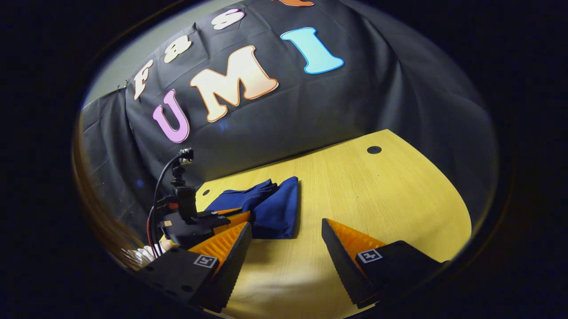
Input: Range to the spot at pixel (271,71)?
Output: I'd say 45.7 centimetres.
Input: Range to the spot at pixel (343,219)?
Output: I'd say 28.8 centimetres.
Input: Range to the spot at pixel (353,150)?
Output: I'd say 52.5 centimetres.
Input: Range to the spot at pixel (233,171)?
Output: I'd say 72.6 centimetres.
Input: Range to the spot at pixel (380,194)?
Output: I'd say 29.7 centimetres.
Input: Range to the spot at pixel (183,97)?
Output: I'd say 51.5 centimetres.
